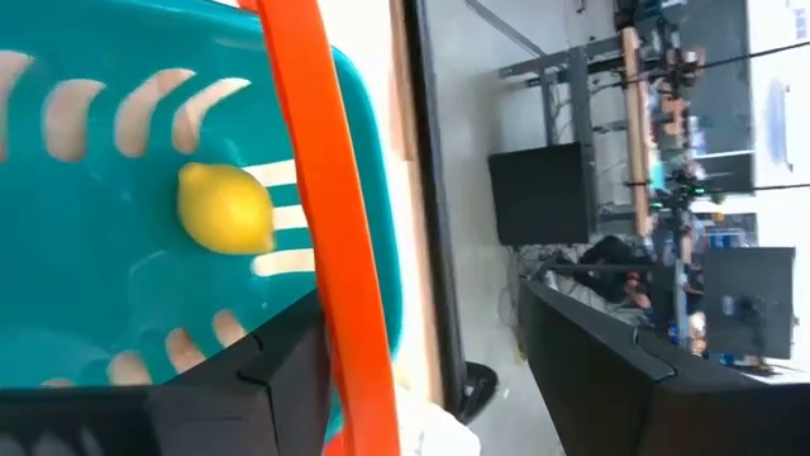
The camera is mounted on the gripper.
> What forward distance along the tool axis separates the fingertips from the small yellow lemon seen at (224, 208)?
A: 24.8 cm
B: 8.4 cm
C: 14.4 cm
B
> Estimate how far the orange handle seen at (332, 217) sits to the left or right of the gripper tips.
A: right: 2.4 cm
B: left: 2.4 cm
B
> Say whether the arm needs to shift left or right to align with the small yellow lemon seen at (224, 208).
A: left
B: right
A
> Give the vertical distance between the gripper's pointing direction and the orange handle seen at (332, 217) in the hand-mounted camera view.
A: up: 3.0 cm
B: down: 3.0 cm
A
> please estimate depth for the orange handle seen at (332, 217)
A: 30.1 cm
B: 7.9 cm
C: 15.4 cm
B
